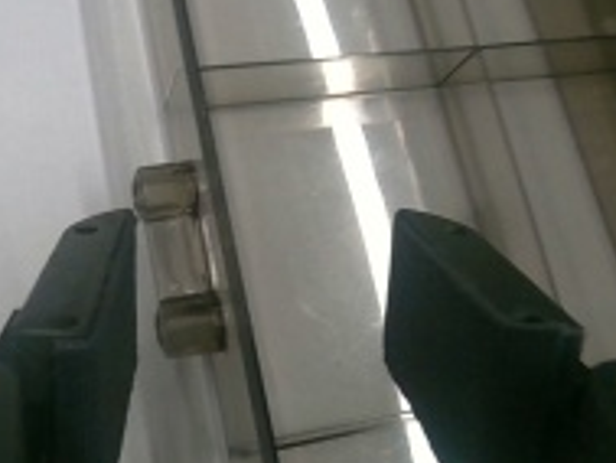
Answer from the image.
- pixel <294, 216> z distance from camera: 156 millimetres
- pixel <210, 438> z distance from camera: 136 millimetres
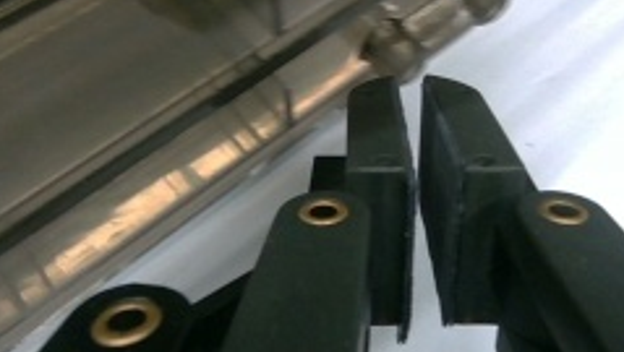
- the small round drawer knob near <398, 40> z distance from camera: 107 millimetres
- pixel <35, 79> z distance from camera: 71 millimetres
